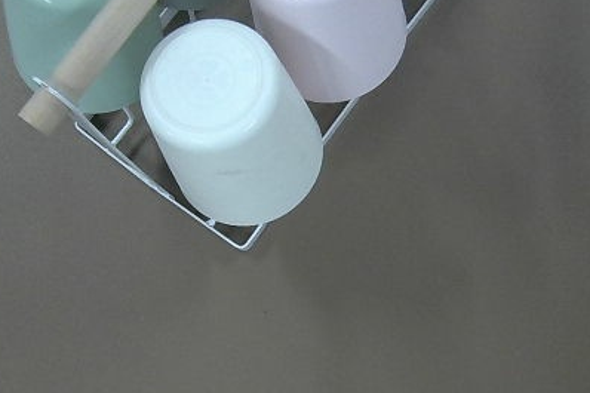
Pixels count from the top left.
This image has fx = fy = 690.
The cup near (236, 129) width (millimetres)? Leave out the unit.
60
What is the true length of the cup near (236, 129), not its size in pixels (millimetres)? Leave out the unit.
97
